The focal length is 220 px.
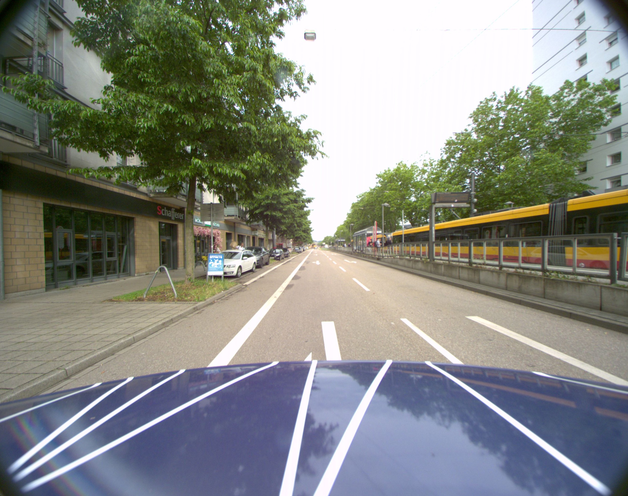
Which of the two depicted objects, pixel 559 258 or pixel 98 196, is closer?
pixel 98 196

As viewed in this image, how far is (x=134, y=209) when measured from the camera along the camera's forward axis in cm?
1088

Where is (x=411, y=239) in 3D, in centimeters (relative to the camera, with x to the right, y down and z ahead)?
(1380, -156, 3164)

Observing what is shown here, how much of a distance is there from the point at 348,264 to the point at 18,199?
17.2 meters

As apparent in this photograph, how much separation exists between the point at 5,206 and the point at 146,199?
5.53m

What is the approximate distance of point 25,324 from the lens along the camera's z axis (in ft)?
15.7

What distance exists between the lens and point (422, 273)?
10.9 meters

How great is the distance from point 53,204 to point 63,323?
17.8 feet

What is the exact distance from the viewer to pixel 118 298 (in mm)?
7155

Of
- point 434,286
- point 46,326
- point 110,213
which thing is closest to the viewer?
point 46,326

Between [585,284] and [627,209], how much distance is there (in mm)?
7091

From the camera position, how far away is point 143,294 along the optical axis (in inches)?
299

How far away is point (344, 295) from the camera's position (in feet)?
24.6

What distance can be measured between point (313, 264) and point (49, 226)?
15.8 meters

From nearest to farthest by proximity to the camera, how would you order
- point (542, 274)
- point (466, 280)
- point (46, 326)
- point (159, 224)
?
point (46, 326)
point (542, 274)
point (466, 280)
point (159, 224)

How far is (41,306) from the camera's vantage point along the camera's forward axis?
6136 mm

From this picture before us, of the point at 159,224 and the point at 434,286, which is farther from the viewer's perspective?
the point at 159,224

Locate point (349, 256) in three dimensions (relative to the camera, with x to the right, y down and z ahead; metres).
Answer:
(4.86, 0.85, 30.83)

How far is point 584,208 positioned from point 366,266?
35.5 ft

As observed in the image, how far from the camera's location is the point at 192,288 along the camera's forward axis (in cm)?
779

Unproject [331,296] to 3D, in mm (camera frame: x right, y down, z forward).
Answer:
(562, 1545, 7471)

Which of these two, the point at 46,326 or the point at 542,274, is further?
the point at 542,274

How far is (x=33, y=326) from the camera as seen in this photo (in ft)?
15.2
